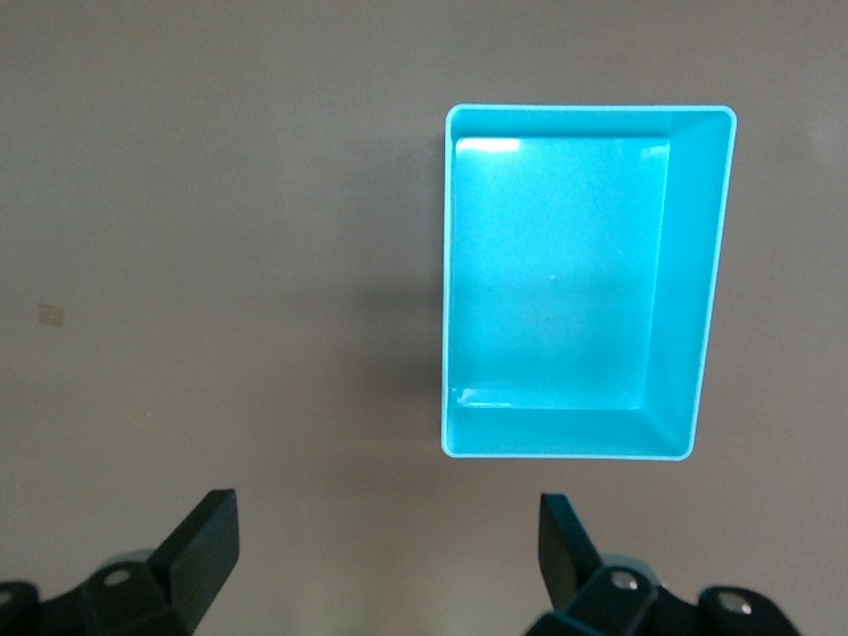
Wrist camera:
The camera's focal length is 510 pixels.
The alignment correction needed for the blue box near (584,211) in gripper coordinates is 17.8 centimeters to the right and 12.9 centimeters up.
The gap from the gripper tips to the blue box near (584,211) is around 44.3 centimeters.
